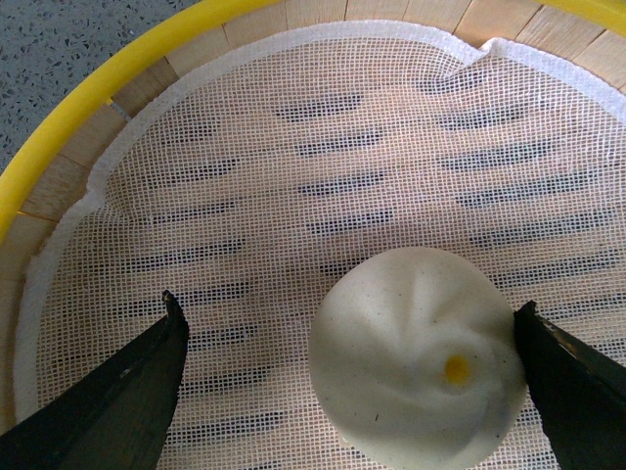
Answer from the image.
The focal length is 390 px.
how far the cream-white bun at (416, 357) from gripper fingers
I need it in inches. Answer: 0.9 inches
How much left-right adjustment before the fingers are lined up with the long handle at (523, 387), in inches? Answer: not in view
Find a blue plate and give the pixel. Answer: not in frame
